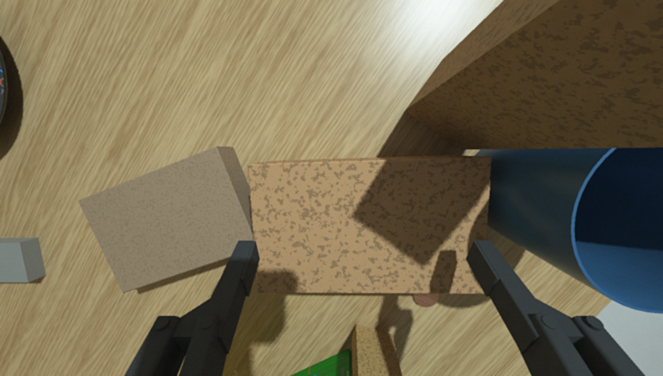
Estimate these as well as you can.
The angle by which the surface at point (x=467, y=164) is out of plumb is 90°.
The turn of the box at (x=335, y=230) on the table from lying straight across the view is 2°.
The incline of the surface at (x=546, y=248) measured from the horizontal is 89°.
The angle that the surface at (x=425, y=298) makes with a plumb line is 90°.
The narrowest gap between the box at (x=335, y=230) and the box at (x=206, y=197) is 0.3 in.
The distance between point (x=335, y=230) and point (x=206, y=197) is 3.7 in.
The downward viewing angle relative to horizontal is 81°.
